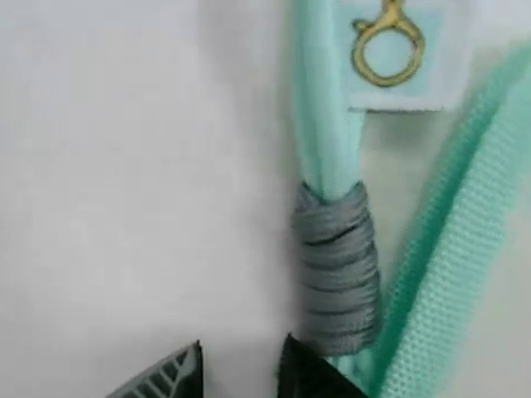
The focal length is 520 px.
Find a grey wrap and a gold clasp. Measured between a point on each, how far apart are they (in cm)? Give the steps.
Grey wrap: at (334, 267), depth ≈ 12.7 cm
Gold clasp: at (388, 44), depth ≈ 11.5 cm
Gap across the image ≈ 5.0 cm
Depth gap = 12.7 - 11.5 = 1.2 cm
Distance = √(gap across the image² + depth gap²) = √(5.0² + 1.2²) = 5.1 cm
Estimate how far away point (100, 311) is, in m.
0.141
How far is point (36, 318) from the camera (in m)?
0.143
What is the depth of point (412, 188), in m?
0.130
